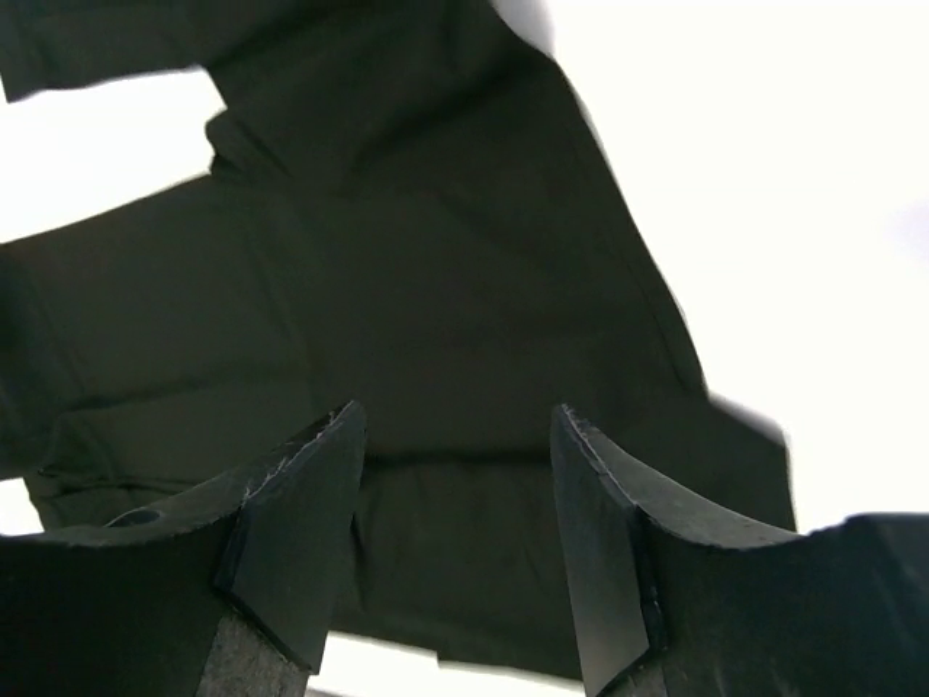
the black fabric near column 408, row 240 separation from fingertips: 229 mm
